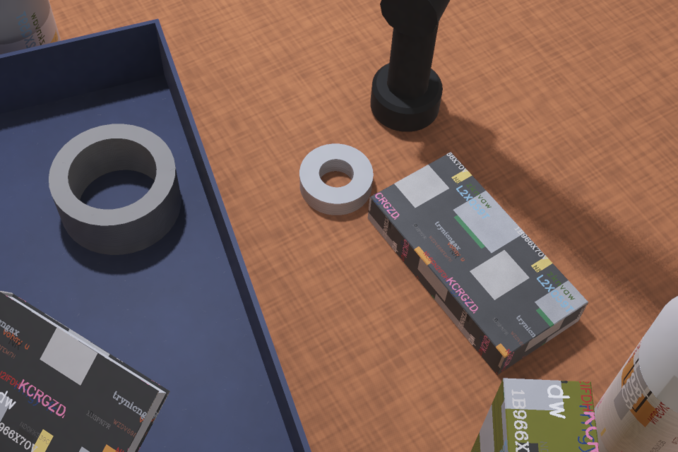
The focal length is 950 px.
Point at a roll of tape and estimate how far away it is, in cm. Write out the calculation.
Pixel: (335, 195)
Edges: (299, 179), (372, 179)
Size in pixels = 372 − 299 = 73 px
Real size ≈ 6.6 cm
Depth = focal length × real size ÷ size in pixels = 950 × 6.6 ÷ 73 = 85.9 cm
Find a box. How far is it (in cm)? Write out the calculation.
Pixel: (475, 262)
Edges: (408, 176), (545, 342)
Size in pixels = √((545 − 408)² + (342 − 176)²) = 215 px
Real size ≈ 18.9 cm
Depth = focal length × real size ÷ size in pixels = 950 × 18.9 ÷ 215 = 83.5 cm
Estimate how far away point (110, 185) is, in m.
0.879
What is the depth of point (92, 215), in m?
0.804
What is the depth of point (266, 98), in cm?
94.4
